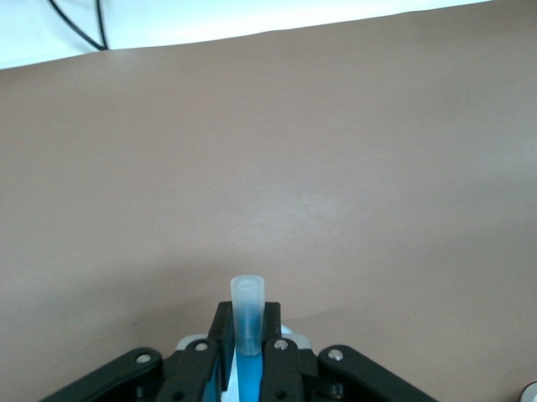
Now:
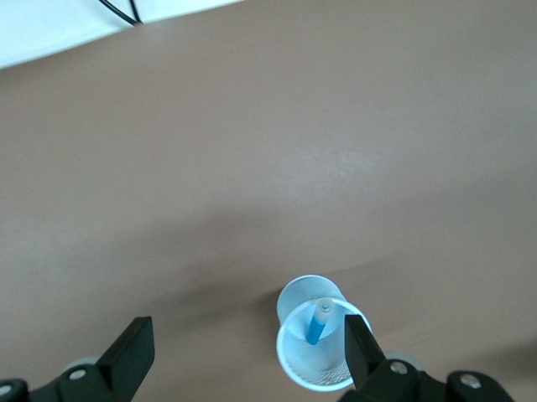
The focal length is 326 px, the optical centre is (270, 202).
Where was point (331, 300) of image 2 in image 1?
hidden
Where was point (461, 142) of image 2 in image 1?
[420, 191]
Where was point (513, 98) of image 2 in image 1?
[465, 153]
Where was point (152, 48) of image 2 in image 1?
[116, 75]
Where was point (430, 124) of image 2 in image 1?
[391, 171]
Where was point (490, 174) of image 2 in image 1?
[448, 224]
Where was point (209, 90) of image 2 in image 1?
[172, 122]
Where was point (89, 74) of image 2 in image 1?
[44, 94]
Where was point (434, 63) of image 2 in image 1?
[394, 115]
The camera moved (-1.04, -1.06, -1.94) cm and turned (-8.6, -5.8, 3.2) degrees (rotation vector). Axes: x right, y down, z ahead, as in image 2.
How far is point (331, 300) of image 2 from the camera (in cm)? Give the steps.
Match in image 1: hidden, so can't triangulate
Depth ≈ 30.5 cm
